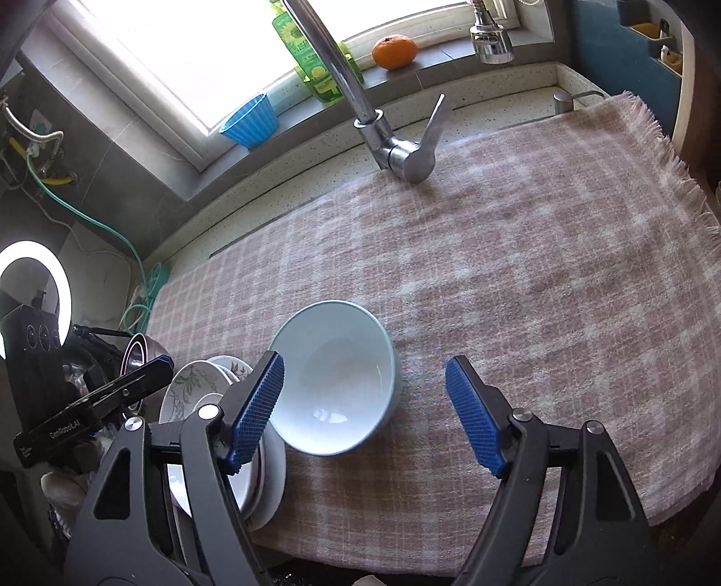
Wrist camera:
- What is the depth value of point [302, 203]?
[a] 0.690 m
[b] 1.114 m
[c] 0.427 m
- c
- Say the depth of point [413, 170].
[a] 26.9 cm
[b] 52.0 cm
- a
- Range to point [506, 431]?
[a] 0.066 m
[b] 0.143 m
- a
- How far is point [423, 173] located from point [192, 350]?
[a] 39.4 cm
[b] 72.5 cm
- a
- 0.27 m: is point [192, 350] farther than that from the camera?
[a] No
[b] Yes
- b
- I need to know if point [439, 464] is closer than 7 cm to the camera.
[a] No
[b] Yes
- a
